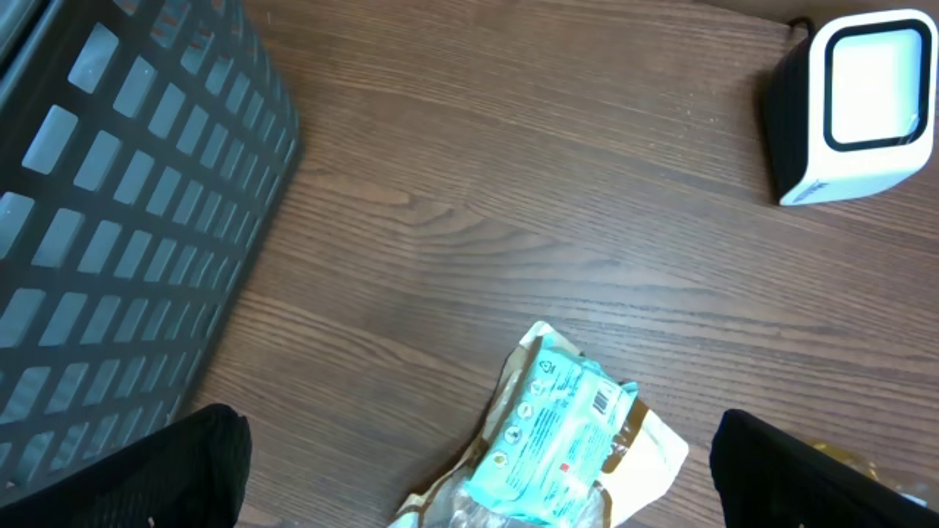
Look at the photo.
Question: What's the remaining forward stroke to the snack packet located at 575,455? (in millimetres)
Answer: around 169 millimetres

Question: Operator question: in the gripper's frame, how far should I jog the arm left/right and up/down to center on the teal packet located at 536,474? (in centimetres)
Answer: 4.5 centimetres to the right and 20.3 centimetres down

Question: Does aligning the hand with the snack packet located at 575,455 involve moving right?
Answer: yes

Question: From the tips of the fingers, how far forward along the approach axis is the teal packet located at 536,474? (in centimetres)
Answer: around 16.2 centimetres

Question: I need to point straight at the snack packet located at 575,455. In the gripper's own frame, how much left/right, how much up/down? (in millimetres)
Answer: 73 millimetres to the right and 193 millimetres down

